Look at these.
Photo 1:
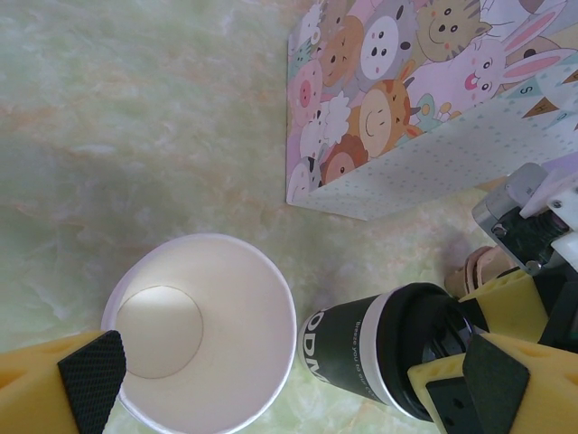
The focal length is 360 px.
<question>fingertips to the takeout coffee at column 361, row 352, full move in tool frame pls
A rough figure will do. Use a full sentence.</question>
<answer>Getting the fingertips onto the takeout coffee at column 361, row 352 requires moving 5 centimeters to the right, 12 centimeters down and 10 centimeters forward.</answer>
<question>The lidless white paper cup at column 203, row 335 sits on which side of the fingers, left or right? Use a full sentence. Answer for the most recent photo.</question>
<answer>With respect to the fingers, the lidless white paper cup at column 203, row 335 is located on the left.</answer>
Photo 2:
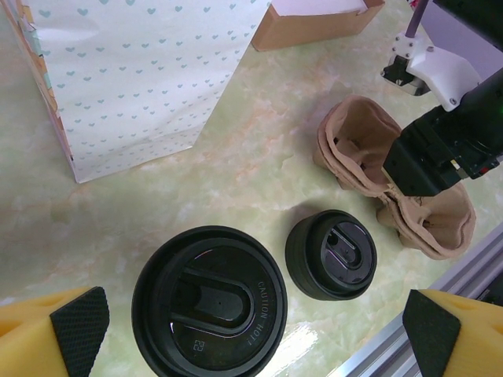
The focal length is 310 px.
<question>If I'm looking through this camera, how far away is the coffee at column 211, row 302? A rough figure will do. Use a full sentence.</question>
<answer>The coffee at column 211, row 302 appears at a camera distance of 16 centimeters.</answer>
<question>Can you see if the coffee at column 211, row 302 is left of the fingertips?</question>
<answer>yes</answer>
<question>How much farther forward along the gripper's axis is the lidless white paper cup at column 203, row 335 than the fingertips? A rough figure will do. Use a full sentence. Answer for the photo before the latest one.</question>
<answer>The forward distance from the fingertips along the tool axis to the lidless white paper cup at column 203, row 335 is 11 centimeters.</answer>
